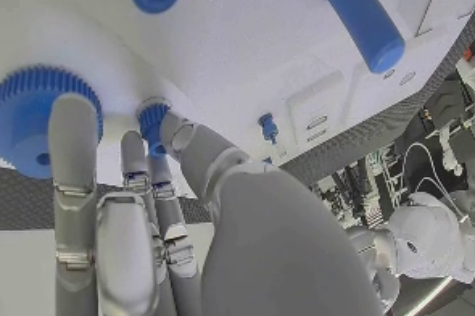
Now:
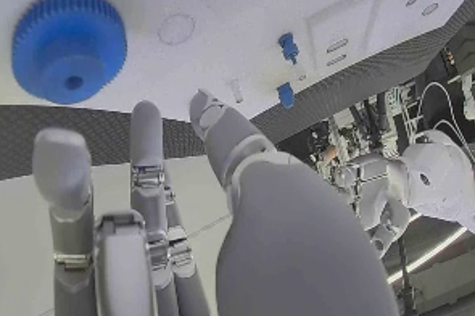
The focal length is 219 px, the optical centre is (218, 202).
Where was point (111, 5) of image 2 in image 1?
[87, 84]
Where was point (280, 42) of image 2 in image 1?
[260, 123]
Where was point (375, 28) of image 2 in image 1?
[355, 102]
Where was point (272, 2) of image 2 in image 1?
[250, 85]
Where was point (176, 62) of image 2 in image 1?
hidden
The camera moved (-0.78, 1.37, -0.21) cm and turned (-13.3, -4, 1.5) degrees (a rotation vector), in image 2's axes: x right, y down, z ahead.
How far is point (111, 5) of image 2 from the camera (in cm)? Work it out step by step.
Same point in image 1: (87, 84)
Lens distortion: too large to triangulate
Depth ≈ 8.3 cm
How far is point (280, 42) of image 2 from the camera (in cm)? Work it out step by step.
Same point in image 1: (260, 123)
Lens distortion: too large to triangulate
Depth ≈ 16.8 cm
